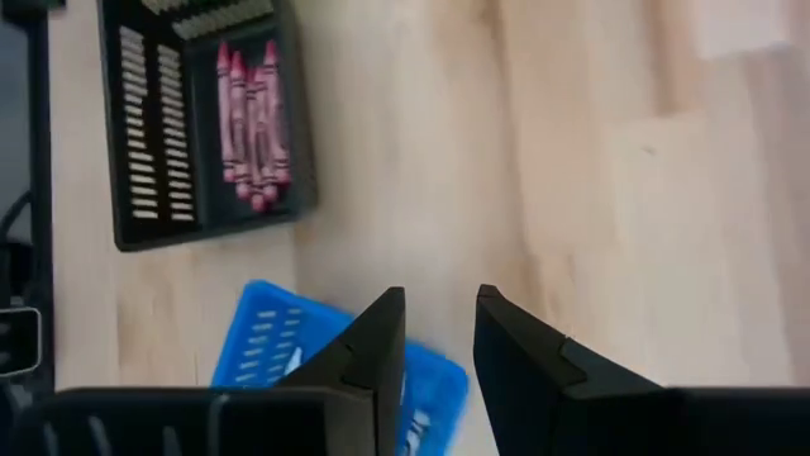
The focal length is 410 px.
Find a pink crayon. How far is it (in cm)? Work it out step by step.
Location: (237, 67)
Edges: (236, 52), (243, 198)
Size in pixels = √((243 - 236)² + (198 - 52)²) = 146 px
Real size ≈ 9.5 cm
Depth = focal length × real size / size in pixels = 410 × 9.5 / 146 = 26.7 cm
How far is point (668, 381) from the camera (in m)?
0.20
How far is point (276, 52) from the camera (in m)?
0.26
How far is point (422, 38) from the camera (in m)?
0.24
